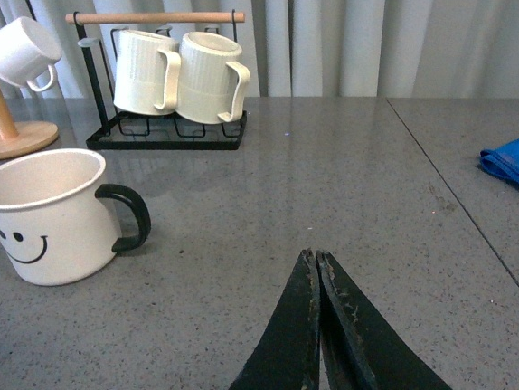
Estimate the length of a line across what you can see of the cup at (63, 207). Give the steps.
True size ≈ 11.9 cm
Edges: (34, 154), (99, 270)
Size in the image = √((99 - 34)² + (270 - 154)²) = 133 px
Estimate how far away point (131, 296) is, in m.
0.290
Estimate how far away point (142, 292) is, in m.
0.293
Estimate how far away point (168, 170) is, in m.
0.474
